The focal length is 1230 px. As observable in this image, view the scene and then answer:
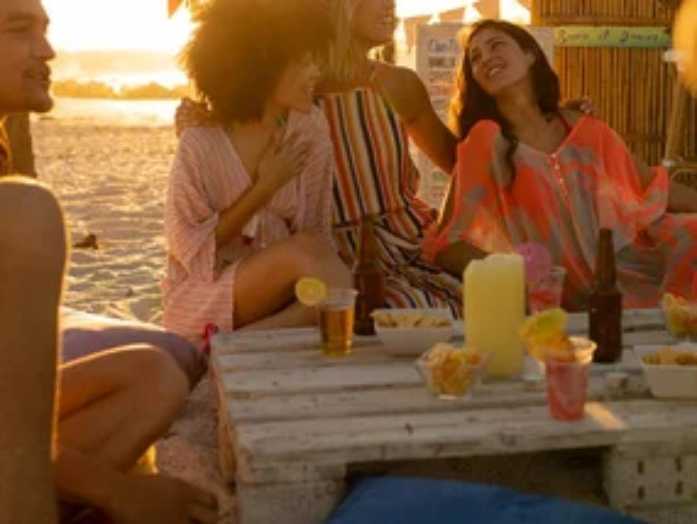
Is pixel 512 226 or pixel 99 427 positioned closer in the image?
pixel 99 427

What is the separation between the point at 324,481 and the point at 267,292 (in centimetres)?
121

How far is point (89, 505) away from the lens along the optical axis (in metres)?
2.50

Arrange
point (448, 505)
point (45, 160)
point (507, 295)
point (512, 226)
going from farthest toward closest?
point (45, 160) → point (512, 226) → point (507, 295) → point (448, 505)

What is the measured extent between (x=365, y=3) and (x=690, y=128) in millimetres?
4754

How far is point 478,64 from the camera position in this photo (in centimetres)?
423

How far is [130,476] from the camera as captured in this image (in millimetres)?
2514

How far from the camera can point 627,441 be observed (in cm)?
255

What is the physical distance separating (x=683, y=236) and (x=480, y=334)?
147 cm

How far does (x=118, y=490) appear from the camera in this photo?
2443 millimetres

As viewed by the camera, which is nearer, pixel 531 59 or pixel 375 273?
pixel 375 273

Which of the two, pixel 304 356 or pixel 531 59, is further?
pixel 531 59

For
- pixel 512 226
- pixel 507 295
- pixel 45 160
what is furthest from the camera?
pixel 45 160

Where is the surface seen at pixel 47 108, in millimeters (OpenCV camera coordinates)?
(-632, -324, 2646)

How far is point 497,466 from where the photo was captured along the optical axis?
305 centimetres

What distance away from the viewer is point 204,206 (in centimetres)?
370

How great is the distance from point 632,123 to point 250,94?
516cm

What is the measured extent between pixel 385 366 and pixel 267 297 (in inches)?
31.6

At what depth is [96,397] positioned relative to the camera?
2670 mm

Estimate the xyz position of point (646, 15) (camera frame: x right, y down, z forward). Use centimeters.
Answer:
(203, -167, 820)

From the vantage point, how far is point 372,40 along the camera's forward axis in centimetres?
435

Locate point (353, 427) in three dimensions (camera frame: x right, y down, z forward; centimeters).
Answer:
(1, 33, 255)

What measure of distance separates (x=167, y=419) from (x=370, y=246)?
0.84 metres
